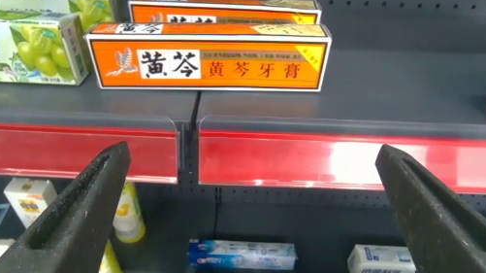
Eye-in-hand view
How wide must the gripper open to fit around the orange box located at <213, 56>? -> Measured across, the orange box located at <213, 56> comes to 5.1 cm.
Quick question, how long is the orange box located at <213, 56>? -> The longest side of the orange box located at <213, 56> is approximately 18.9 cm.
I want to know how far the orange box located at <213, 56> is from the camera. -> The orange box located at <213, 56> is at a depth of 25.4 cm.
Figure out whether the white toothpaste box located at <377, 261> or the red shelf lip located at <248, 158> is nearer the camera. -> Measured from the camera, the closer of the red shelf lip located at <248, 158> and the white toothpaste box located at <377, 261> is the red shelf lip.
